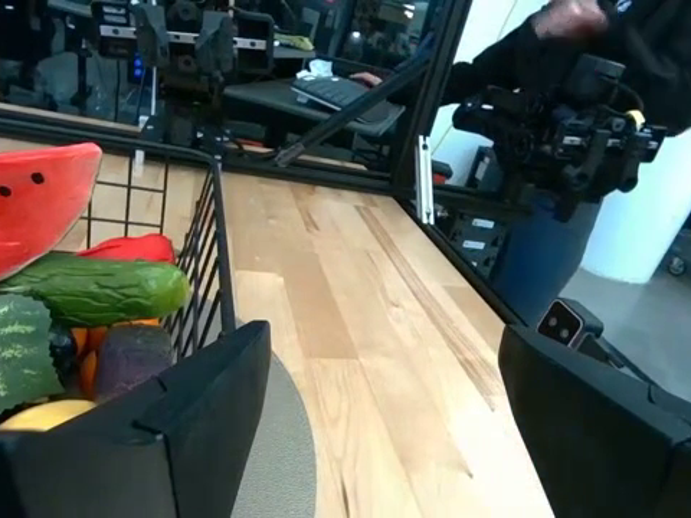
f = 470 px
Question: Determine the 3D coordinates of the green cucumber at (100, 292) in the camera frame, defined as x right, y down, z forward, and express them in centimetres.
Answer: [-13.3, 1.6, 25.0]

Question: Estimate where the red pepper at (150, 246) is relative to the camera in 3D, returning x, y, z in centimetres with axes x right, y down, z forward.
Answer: [-14.2, -1.2, 33.9]

